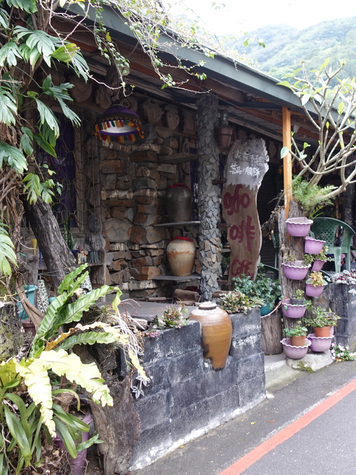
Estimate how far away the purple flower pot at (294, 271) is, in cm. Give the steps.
Edges: (281, 266), (310, 266)
Physical span ≈ 35.4 cm
Apparent span = 310 - 281 = 29 px
Focal length ≈ 430 px
Depth = focal length · physical span / apparent span = 430 · 35.4 / 29 = 524.9 cm
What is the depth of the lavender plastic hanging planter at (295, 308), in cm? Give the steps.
Edges: (281, 307), (306, 307)
Physical span ≈ 31.0 cm
Apparent span = 306 - 281 = 25 px
Depth = focal length · physical span / apparent span = 430 · 31.0 / 25 = 533.2 cm
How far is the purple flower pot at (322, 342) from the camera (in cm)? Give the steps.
Edges: (306, 336), (333, 336)
Physical span ≈ 33.8 cm
Apparent span = 333 - 306 = 27 px
Depth = focal length · physical span / apparent span = 430 · 33.8 / 27 = 538.3 cm
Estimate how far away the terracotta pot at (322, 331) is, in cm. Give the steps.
Edges: (313, 329), (333, 327)
Physical span ≈ 25.8 cm
Apparent span = √((333 - 313)² + (329 - 327)²) = 20 px
Depth = focal length · physical span / apparent span = 430 · 25.8 / 20 = 554.7 cm
